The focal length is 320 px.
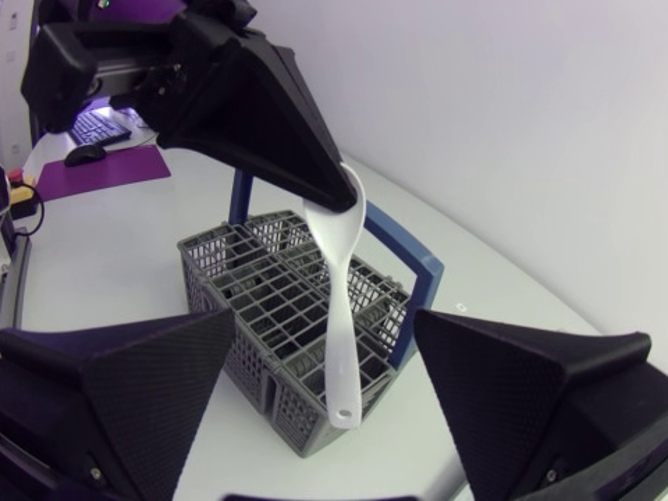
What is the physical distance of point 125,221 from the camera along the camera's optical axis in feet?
1.552

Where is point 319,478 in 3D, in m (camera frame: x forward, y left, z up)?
(0.237, 0.012, -0.211)

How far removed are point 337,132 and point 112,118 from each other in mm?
839

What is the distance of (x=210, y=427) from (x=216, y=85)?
0.290m

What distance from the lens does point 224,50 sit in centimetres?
8.0

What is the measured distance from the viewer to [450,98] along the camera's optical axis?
672mm

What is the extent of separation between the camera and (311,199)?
13.5cm

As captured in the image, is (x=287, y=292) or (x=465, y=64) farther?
(x=465, y=64)

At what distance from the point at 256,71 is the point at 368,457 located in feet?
1.052

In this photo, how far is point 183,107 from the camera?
0.293 feet

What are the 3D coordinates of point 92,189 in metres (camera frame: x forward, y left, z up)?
(0.526, 0.518, 0.123)

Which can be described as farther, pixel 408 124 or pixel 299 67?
pixel 299 67

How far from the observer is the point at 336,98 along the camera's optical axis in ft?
3.180

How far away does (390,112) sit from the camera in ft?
2.699

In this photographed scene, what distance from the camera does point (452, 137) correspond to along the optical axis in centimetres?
70.1

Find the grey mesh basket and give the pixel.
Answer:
[247, 283]

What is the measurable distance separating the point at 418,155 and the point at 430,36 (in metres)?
0.326

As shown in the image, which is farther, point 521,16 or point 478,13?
point 478,13
